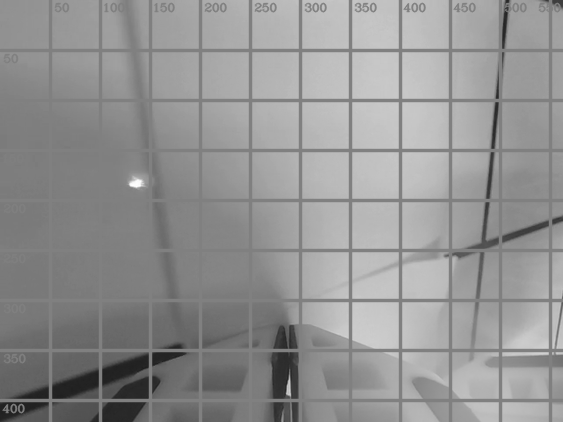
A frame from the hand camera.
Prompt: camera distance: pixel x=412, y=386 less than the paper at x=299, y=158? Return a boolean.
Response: True

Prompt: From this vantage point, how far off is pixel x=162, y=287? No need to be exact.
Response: 74 millimetres

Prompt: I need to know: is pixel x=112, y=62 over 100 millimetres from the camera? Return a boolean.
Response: False

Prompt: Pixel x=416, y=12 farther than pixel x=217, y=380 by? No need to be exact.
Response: 30 millimetres

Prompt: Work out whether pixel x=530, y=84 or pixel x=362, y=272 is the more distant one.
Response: Pixel x=530, y=84

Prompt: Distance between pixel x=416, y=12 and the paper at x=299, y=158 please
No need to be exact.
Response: 60 millimetres

